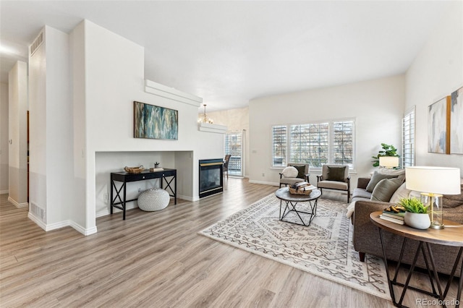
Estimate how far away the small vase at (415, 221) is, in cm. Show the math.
Opposite edges: (403, 219), (430, 222)
True size ≈ 22.1 cm
Apparent size = √((430 − 403)² + (222 − 219)²) = 27 px
Focal length ≈ 200 px
Depth = focal length × true size / apparent size = 200 × 22.1 / 27 = 163.7 cm
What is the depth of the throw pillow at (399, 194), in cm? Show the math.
Opposite edges: (389, 202), (405, 187)
True size ≈ 27.9 cm
Apparent size = √((405 − 389)² + (202 − 187)²) = 22 px
Depth = focal length × true size / apparent size = 200 × 27.9 / 22 = 253.6 cm
